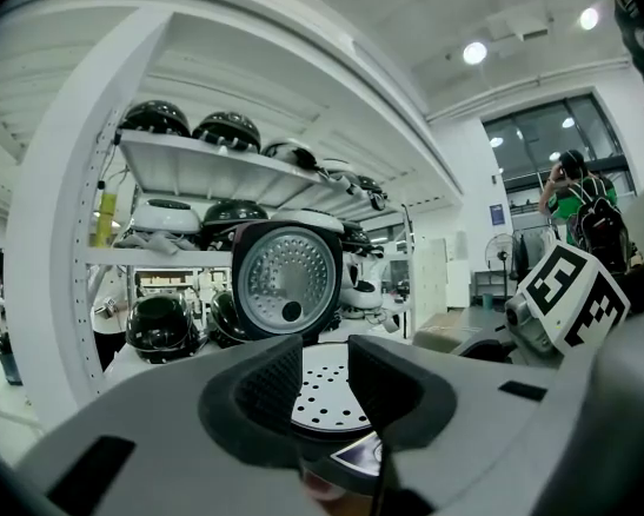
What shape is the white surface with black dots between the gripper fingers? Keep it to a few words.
round, partly hidden
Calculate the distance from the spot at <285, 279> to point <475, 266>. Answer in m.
Around 4.5 metres
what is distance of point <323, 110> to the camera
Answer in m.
Around 1.4 metres
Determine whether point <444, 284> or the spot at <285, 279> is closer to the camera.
The spot at <285, 279>
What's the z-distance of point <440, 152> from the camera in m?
Around 2.1 metres
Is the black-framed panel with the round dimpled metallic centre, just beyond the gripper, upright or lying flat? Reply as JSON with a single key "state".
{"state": "upright"}
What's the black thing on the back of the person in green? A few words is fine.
a backpack
